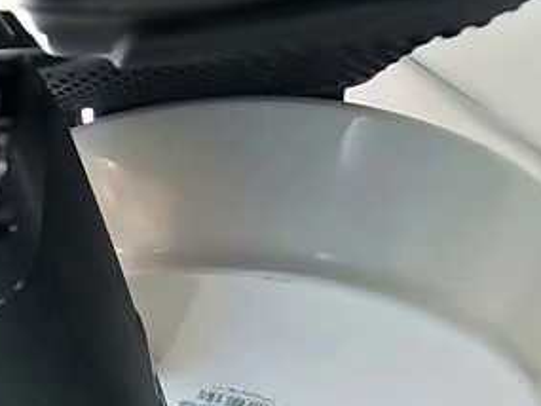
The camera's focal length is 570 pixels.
> Tell me how far into the scene the spot at pixel x=141, y=48 sits, measured from the camera. [cm] Round it. Tell me briefly.
It's roughly 6 cm from the lens.
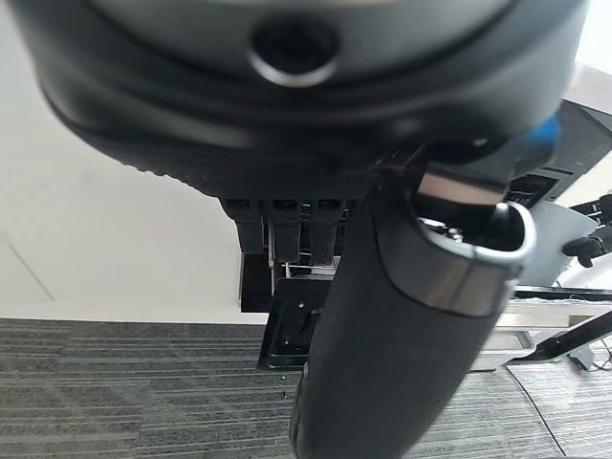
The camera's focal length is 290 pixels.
> Tell me how far into the scene the spot at pixel x=142, y=443 sits, measured from the camera. [cm] Round it. Tell me briefly.
It's roughly 61 cm from the lens.
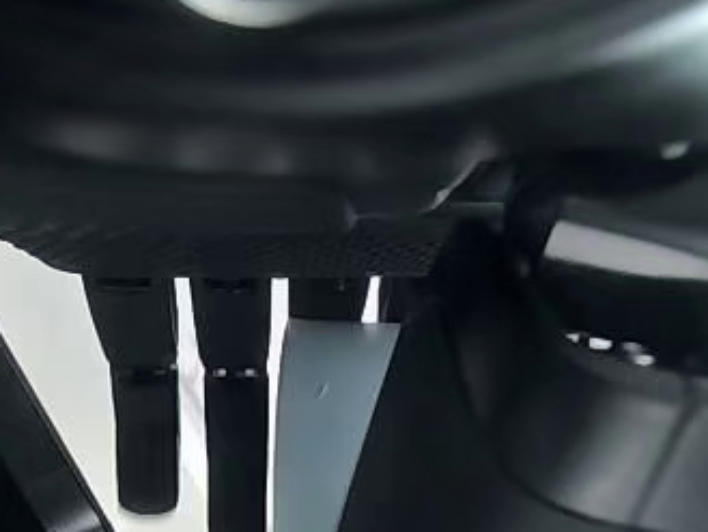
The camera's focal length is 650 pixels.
> Tell me how far into the scene the spot at pixel x=280, y=248 sits, measured from the camera. [cm] Round it. Tell me briefly.
It's roughly 8 cm from the lens.
